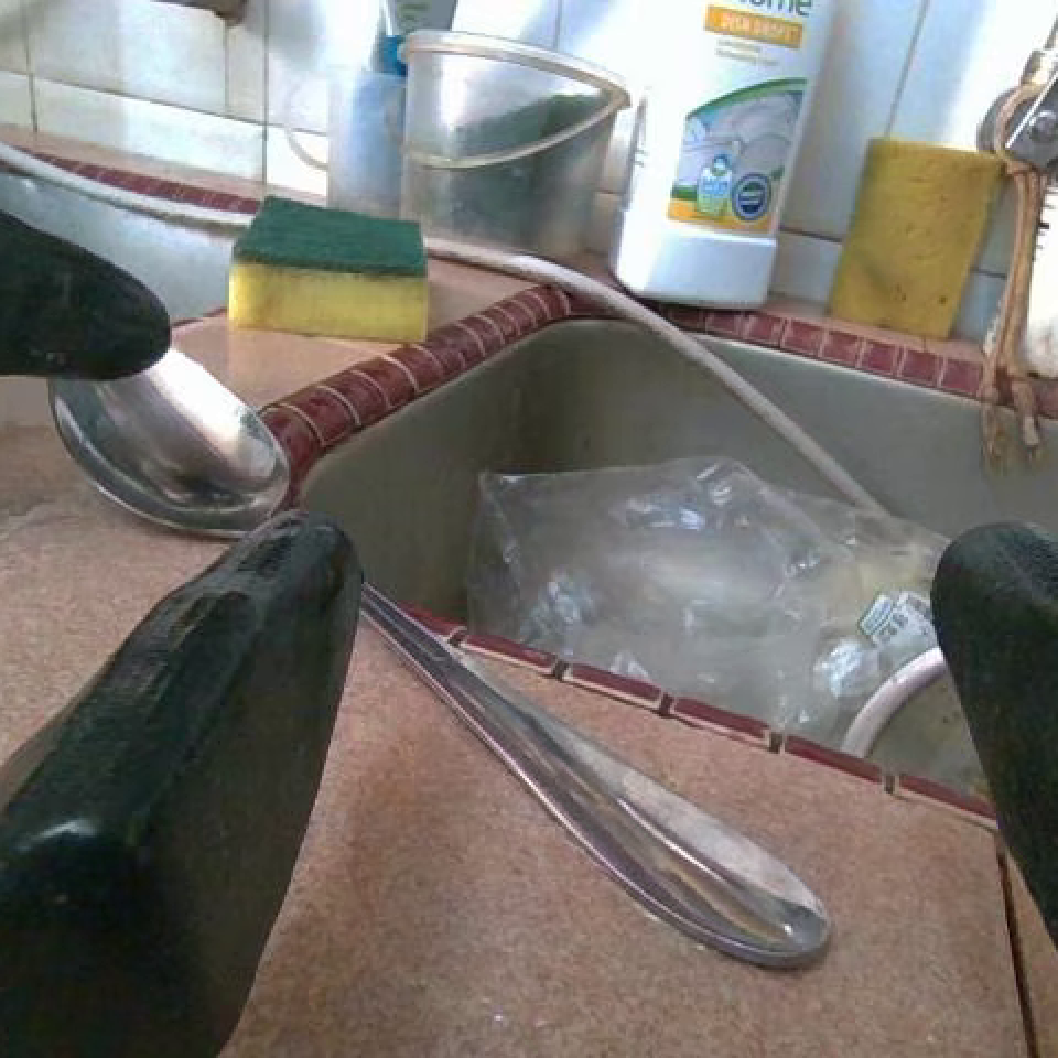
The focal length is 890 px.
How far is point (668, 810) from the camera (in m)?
0.129
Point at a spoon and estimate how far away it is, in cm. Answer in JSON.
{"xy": [164, 439], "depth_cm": 17.6}
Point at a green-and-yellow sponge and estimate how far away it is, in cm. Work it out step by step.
Location: (316, 270)
Edge pixels: (232, 258), (426, 283)
Apparent size = √((426 − 232)² + (283 − 258)²) = 196 px
Real size ≈ 6.5 cm
Depth = focal length × real size / apparent size = 890 × 6.5 / 196 = 29.5 cm
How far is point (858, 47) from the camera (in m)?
0.454
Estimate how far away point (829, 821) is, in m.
0.135
